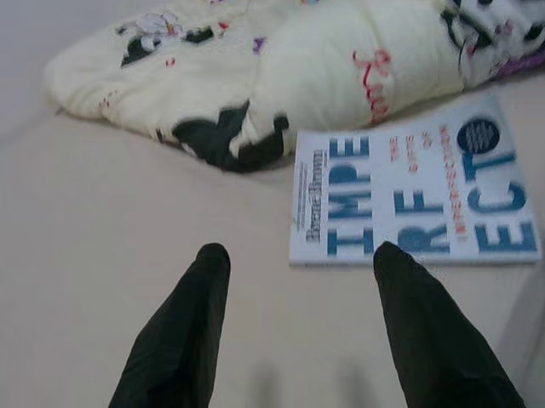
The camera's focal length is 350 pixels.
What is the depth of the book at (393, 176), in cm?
29.8
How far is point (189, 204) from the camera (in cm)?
40.3
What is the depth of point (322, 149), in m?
0.362
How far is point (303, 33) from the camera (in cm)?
38.3
